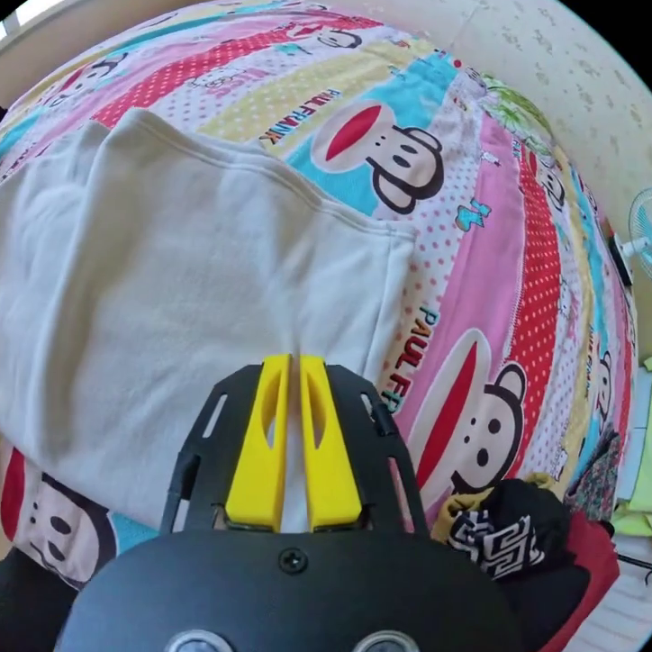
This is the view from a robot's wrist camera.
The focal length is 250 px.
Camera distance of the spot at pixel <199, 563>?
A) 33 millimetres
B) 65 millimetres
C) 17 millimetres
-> A
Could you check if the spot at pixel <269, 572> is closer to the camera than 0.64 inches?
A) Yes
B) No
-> B
